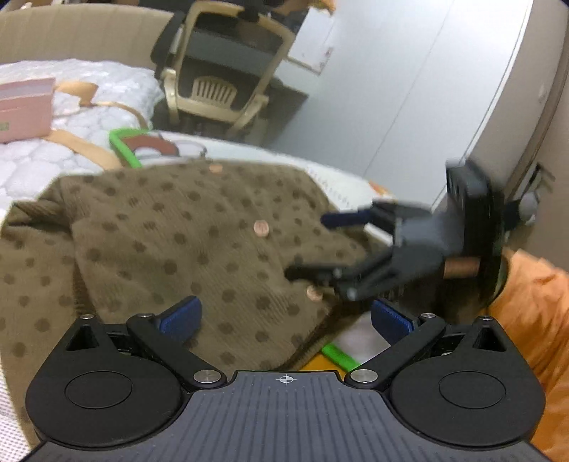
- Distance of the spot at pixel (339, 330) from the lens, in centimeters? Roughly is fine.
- Along the camera's viewing axis, the spot at pixel (339, 330) is 21 centimeters out.
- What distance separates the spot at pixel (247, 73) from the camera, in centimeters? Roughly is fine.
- From the lens, the spot at pixel (247, 73) is about 102 centimeters away.
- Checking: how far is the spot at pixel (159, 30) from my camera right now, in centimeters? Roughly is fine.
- Seen from the camera, the spot at pixel (159, 30) lies at a depth of 93 centimeters.
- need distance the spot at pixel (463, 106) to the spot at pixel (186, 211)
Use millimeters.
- Measured point to point, the spot at pixel (463, 106) and the spot at pixel (186, 211) are 1020 millimeters apart.
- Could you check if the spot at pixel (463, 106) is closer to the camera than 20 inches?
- No
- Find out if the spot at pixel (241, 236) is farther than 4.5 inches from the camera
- Yes
